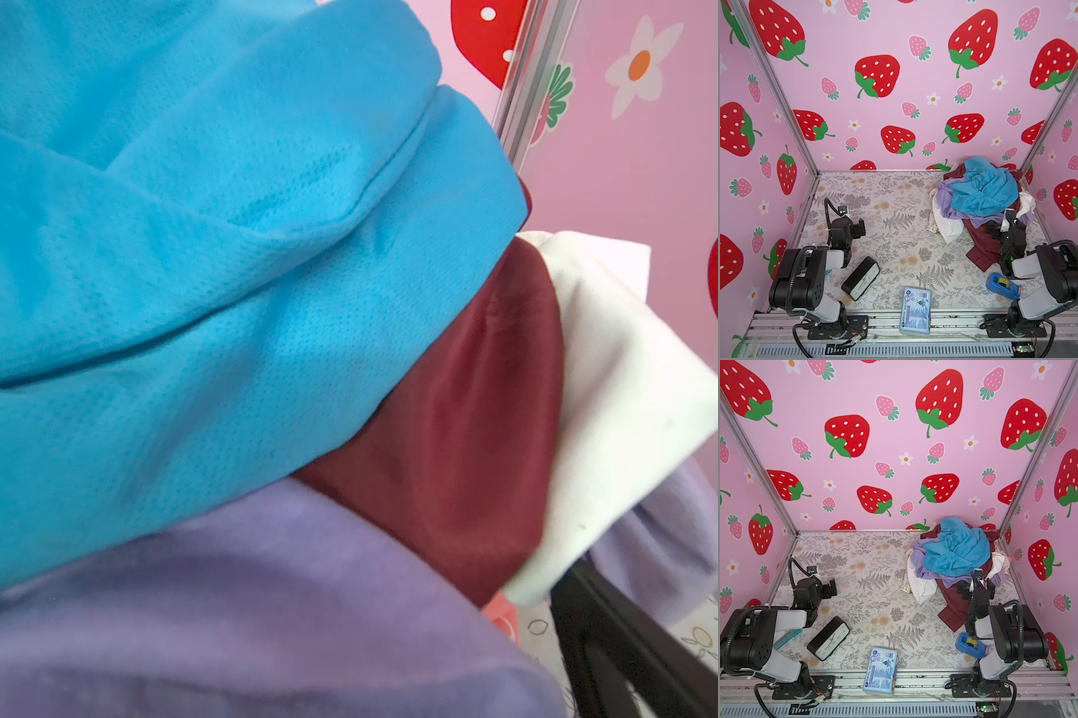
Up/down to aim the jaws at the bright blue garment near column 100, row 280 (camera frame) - up
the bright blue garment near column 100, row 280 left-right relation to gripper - left
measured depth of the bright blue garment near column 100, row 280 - 6.6 centimeters
